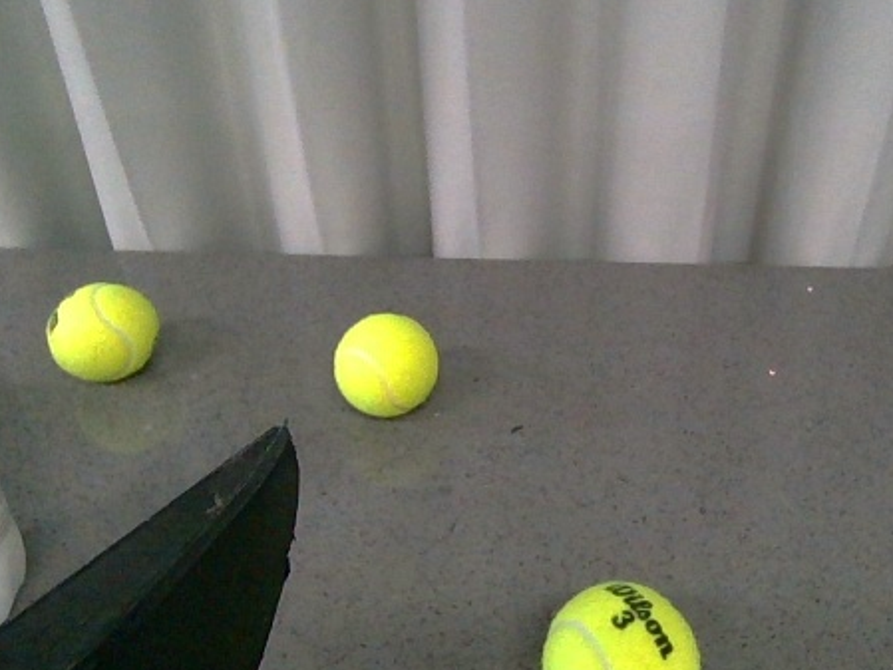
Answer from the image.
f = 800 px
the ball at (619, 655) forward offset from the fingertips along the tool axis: 117 mm
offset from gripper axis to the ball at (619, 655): right 18 mm, down 212 mm
